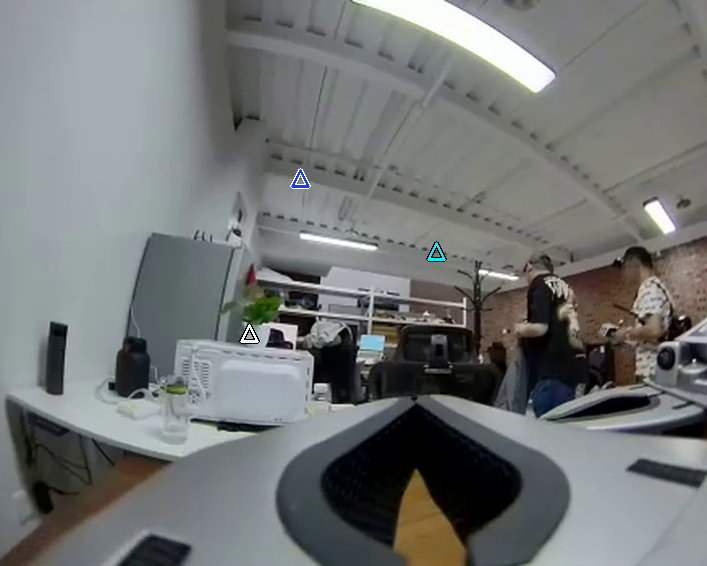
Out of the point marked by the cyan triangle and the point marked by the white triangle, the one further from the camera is the point marked by the cyan triangle.
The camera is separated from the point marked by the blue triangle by 261cm.
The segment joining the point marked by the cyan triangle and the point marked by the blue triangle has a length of 282cm.
